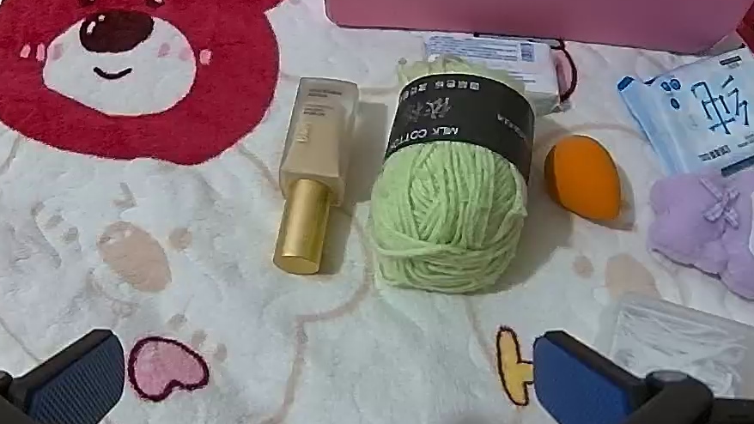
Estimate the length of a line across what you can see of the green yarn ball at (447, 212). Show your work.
True size: about 7.5 cm
Endpoints: (441, 292), (453, 141)
Size in the image = sqrt((453 - 441)^2 + (292 - 141)^2) = 151 px
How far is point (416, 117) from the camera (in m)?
0.314
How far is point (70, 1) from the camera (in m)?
0.436
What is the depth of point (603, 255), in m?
0.333
